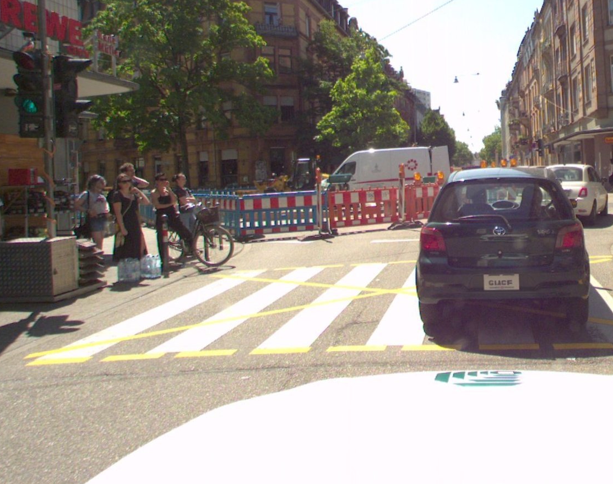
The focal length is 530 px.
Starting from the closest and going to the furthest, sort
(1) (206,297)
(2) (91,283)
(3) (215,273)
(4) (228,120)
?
1. (1) (206,297)
2. (2) (91,283)
3. (3) (215,273)
4. (4) (228,120)

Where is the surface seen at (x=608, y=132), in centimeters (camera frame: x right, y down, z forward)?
(1498, -521, 2360)

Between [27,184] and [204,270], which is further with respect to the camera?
[27,184]

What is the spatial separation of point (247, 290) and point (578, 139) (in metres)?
28.3

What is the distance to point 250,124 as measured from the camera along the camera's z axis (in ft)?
113

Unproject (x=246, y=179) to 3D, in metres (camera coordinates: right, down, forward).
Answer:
(-3.94, -4.64, 42.24)

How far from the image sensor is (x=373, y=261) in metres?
9.15

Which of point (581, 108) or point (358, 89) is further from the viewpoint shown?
point (358, 89)

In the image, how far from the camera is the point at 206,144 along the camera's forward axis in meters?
44.5

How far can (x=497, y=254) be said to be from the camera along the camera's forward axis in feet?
14.4

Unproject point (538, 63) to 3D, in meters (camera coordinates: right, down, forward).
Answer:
(22.66, -17.35, 47.76)

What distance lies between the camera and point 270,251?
38.9 feet

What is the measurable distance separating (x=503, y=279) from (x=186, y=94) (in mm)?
35363

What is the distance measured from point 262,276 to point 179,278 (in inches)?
56.1

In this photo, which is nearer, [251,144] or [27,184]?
[27,184]

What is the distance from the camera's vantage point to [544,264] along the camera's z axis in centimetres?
439

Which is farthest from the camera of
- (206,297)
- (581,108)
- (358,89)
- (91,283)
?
(358,89)

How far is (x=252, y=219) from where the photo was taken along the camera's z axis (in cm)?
2002

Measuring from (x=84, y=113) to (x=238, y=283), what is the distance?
124 inches

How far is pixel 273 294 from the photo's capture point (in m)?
7.35

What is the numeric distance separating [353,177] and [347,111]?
414 inches

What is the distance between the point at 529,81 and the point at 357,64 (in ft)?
116

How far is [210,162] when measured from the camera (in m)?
44.7
